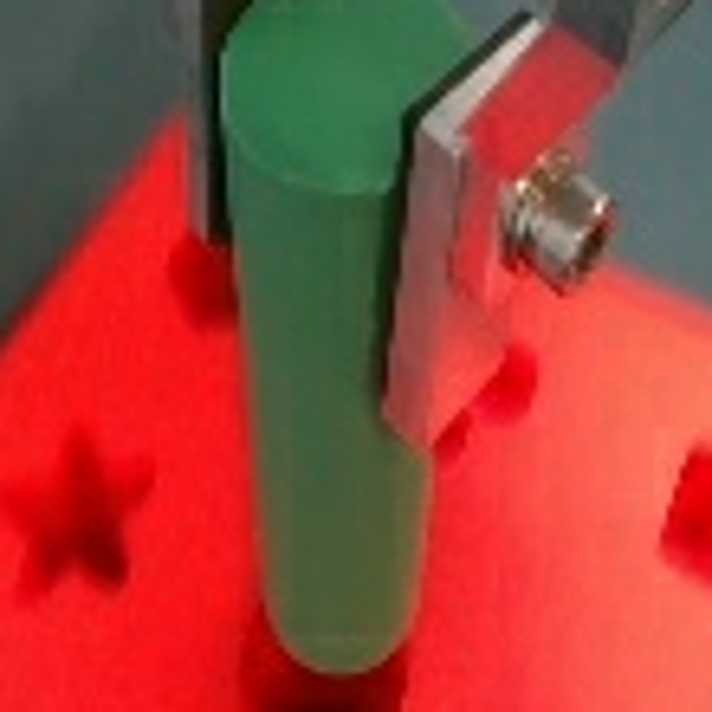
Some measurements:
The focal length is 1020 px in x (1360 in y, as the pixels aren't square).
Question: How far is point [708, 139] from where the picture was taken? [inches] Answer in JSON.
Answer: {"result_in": 15.0}

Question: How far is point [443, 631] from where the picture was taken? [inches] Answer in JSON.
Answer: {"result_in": 8.6}

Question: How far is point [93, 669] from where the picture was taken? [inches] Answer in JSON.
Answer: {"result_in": 8.4}

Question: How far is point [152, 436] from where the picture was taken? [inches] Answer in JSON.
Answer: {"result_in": 9.7}

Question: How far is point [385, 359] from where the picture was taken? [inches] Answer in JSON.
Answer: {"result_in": 5.6}

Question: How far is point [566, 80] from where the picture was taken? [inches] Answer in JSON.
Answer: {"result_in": 4.3}

